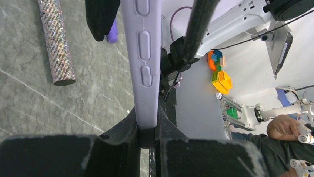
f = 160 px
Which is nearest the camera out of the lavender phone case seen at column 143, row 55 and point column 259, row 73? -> The lavender phone case seen at column 143, row 55.
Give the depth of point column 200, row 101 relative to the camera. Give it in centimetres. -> 70.8 centimetres.
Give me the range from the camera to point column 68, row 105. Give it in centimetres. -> 31.5 centimetres.
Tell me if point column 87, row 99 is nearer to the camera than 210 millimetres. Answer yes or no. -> No.
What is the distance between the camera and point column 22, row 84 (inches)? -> 10.7 inches.
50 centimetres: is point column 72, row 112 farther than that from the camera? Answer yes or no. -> No.
